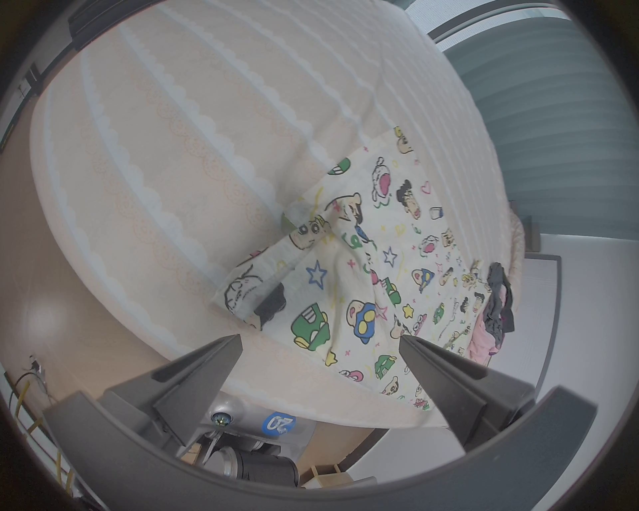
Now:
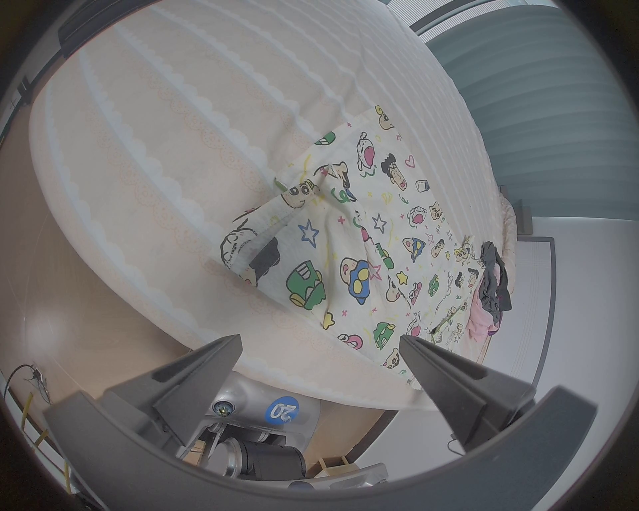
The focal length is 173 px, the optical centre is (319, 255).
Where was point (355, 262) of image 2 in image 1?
[362, 304]
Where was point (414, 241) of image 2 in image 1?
[424, 272]
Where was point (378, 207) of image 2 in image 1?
[390, 240]
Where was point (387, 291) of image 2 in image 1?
[392, 330]
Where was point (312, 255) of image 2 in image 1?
[318, 297]
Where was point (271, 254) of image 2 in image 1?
[276, 300]
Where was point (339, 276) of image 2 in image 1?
[345, 320]
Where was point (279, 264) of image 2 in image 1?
[284, 310]
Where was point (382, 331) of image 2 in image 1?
[383, 363]
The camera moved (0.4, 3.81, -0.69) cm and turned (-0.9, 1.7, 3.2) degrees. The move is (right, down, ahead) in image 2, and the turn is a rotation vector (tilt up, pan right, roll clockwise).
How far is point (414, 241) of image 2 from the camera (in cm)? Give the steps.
Match in image 1: (424, 272)
Lens distortion: too large to triangulate
Depth ≈ 26.4 cm
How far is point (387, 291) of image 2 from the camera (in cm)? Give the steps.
Match in image 1: (392, 330)
Lens distortion: too large to triangulate
Depth ≈ 20.2 cm
